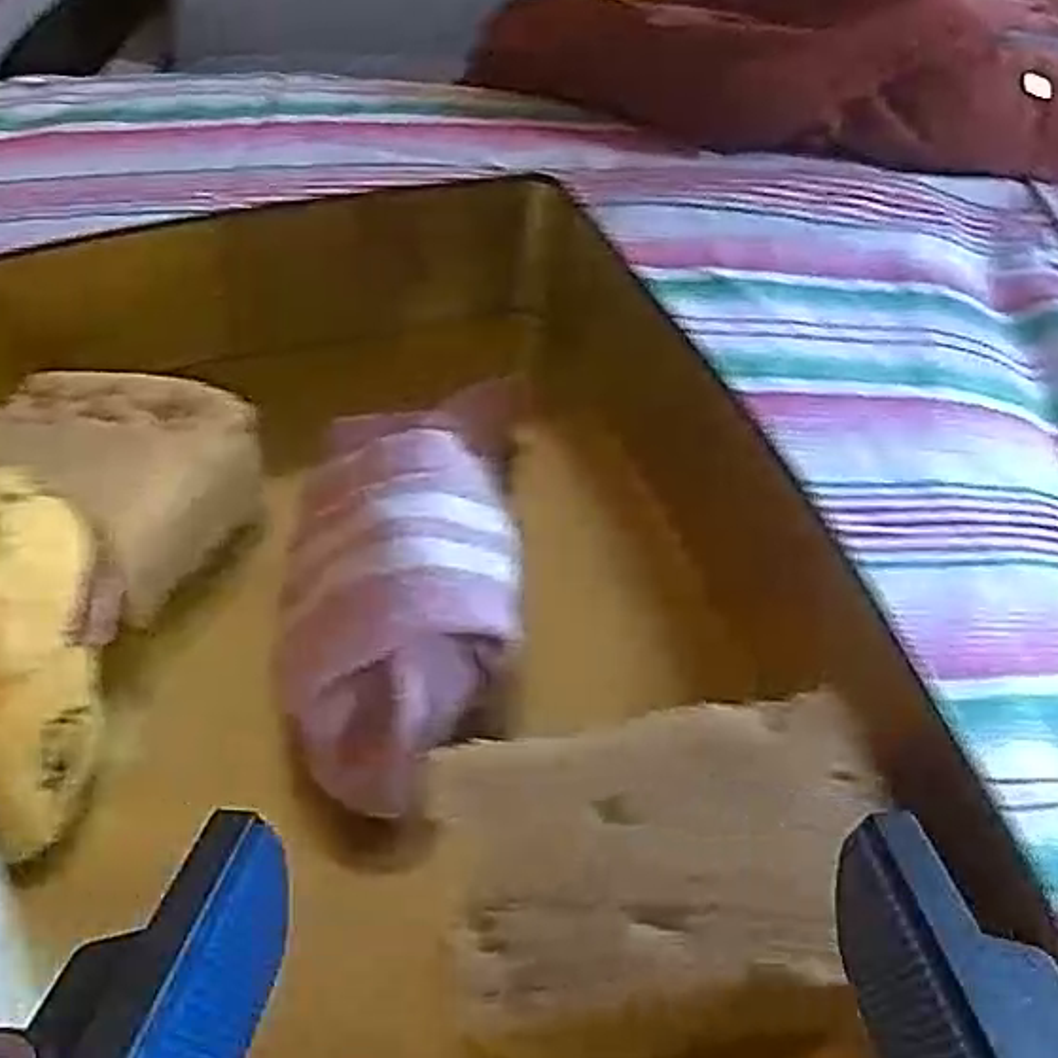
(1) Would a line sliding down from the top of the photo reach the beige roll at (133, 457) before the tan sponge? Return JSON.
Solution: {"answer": "yes"}
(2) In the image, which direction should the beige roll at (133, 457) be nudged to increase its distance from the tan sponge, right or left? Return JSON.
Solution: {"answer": "left"}
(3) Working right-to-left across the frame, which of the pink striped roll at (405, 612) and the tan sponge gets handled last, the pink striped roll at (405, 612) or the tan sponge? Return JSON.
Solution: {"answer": "the pink striped roll"}
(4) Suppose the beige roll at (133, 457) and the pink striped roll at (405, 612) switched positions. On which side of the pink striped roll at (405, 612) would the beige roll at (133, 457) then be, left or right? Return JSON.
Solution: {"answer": "right"}
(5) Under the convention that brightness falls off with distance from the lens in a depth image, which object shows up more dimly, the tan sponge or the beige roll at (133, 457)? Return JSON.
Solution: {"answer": "the beige roll"}
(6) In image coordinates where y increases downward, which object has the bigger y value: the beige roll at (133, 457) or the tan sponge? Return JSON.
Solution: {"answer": "the tan sponge"}
